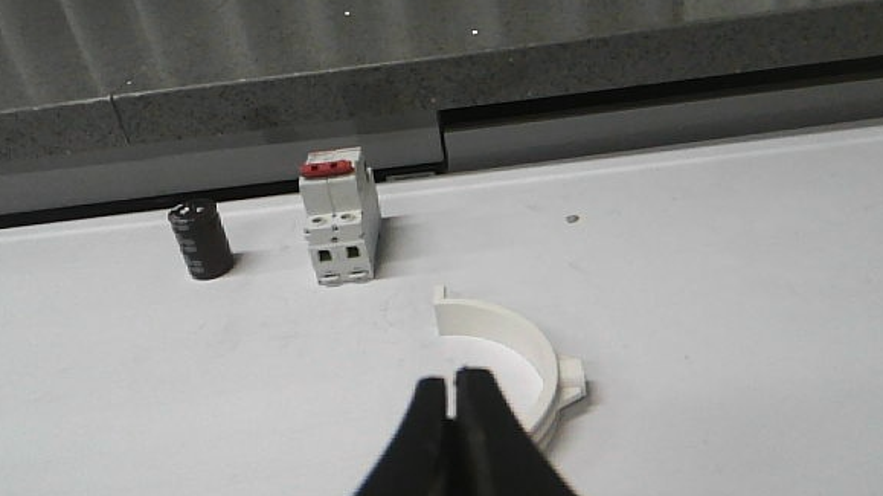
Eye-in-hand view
(1) Sweeping left in the camera image, does the gripper travel toward or away from the black cylinder seen at (194, 220)?
a) away from
b) toward
Solution: b)
(2) Is this statement true or false: the black cylinder seen at (194, 220) is not to the left of the breaker?
a) false
b) true
Solution: a)
